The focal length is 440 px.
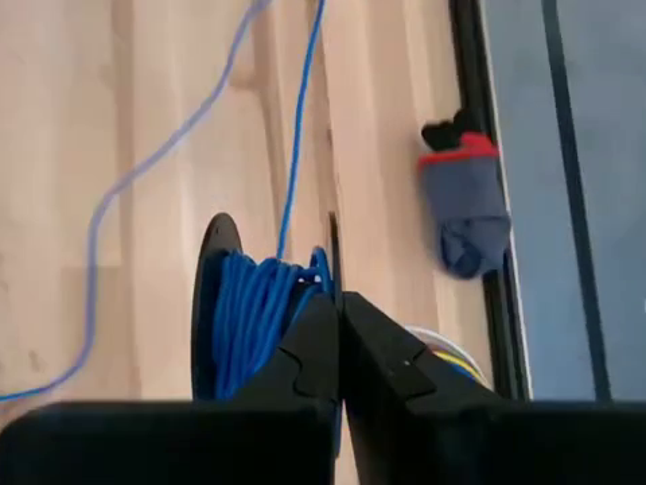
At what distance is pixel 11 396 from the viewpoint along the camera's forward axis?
0.274 m

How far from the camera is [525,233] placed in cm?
151.9

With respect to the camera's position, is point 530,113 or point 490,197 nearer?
point 490,197

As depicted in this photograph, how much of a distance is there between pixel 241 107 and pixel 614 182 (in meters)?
1.792

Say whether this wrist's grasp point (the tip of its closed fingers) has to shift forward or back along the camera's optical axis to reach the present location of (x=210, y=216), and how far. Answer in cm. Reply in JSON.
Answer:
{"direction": "forward", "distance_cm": 22.4}

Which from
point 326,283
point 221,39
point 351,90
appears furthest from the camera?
point 351,90

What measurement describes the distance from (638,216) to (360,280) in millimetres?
1808

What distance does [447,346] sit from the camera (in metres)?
0.398

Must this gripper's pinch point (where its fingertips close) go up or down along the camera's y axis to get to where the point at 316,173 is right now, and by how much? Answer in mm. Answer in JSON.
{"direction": "up", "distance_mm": 77}

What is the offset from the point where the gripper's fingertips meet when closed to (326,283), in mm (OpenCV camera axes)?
(-3, -6, 7)

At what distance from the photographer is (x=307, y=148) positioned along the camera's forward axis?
1.212 feet

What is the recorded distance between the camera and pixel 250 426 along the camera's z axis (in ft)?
0.108

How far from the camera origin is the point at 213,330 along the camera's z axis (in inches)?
4.79

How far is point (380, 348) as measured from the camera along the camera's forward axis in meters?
0.074

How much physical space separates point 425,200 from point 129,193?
0.845 ft

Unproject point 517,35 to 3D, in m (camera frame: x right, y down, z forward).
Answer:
(0.698, -0.745, 1.578)

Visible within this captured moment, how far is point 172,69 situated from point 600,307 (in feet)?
5.754

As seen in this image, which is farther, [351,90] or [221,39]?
[351,90]

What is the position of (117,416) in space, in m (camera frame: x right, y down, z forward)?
(-0.016, 0.014, 0.033)

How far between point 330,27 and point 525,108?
1.401 meters

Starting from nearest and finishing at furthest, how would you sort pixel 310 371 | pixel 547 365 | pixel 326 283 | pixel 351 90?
pixel 310 371
pixel 326 283
pixel 351 90
pixel 547 365

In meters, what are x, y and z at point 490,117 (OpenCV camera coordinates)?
(0.158, -0.118, 0.415)

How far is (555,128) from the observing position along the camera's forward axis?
1.609 meters

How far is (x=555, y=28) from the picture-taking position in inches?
65.09

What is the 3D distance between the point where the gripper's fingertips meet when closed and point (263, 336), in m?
0.022

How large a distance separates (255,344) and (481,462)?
0.273ft

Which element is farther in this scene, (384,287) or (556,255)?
(556,255)
